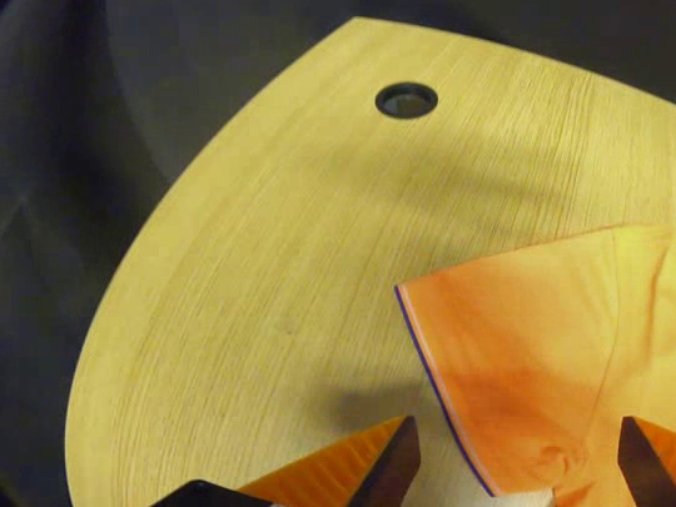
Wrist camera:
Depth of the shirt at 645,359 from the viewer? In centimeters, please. 17.7cm
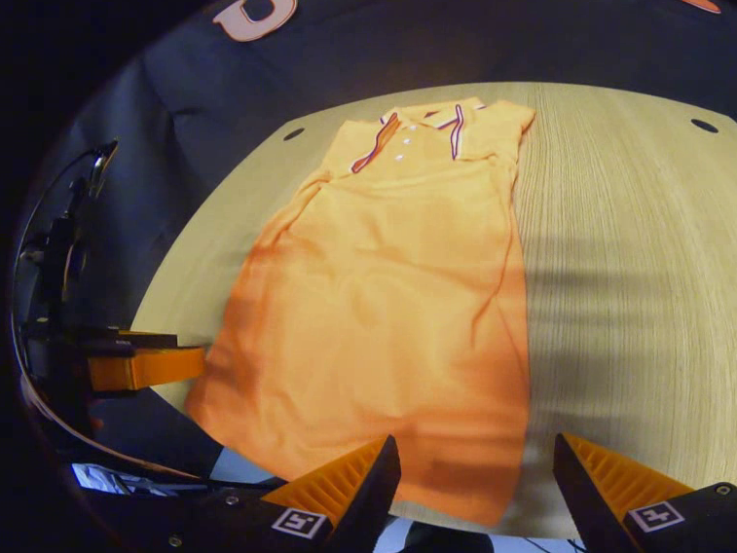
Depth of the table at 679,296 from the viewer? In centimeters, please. 14.5cm
